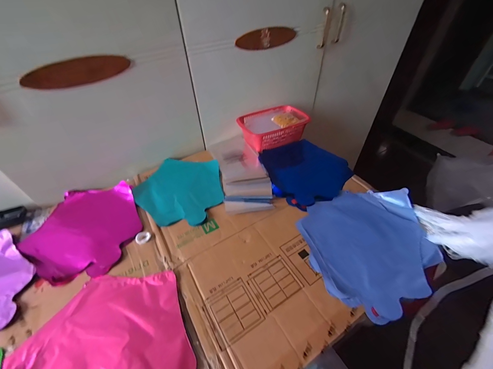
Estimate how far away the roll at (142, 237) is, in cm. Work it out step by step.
Edge pixels: (135, 237), (151, 237)
Actual span ≈ 3.4 cm
Apparent span = 151 - 135 = 16 px
Focal length ≈ 220 px
Distance from the camera = focal length · actual span / apparent span = 220 · 3.4 / 16 = 46.8 cm
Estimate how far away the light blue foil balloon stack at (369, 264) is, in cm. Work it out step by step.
Edge pixels: (338, 196), (402, 316)
Actual span ≈ 28.3 cm
Apparent span = √((402 - 338)² + (316 - 196)²) = 136 px
Distance from the camera = focal length · actual span / apparent span = 220 · 28.3 / 136 = 45.8 cm
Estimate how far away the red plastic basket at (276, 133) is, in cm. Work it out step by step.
Edge pixels: (243, 136), (309, 116)
Actual span ≈ 22.6 cm
Apparent span = √((309 - 243)² + (136 - 116)²) = 69 px
Distance from the camera = focal length · actual span / apparent span = 220 · 22.6 / 69 = 72.1 cm
